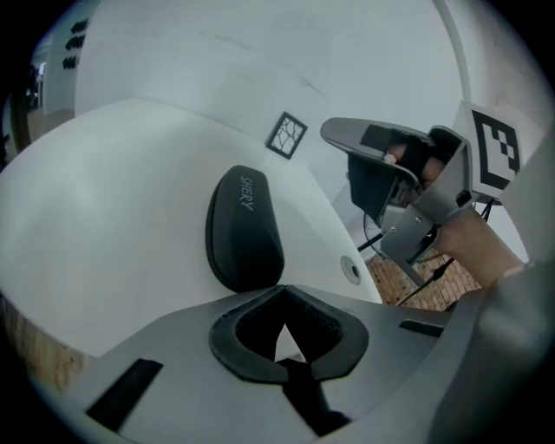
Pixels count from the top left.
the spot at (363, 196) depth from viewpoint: 14.0 cm
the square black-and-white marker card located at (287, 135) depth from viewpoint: 45.2 cm
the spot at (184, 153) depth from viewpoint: 19.9 cm
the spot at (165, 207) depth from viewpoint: 12.6 cm
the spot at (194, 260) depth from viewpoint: 11.4 cm
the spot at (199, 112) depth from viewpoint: 34.1 cm
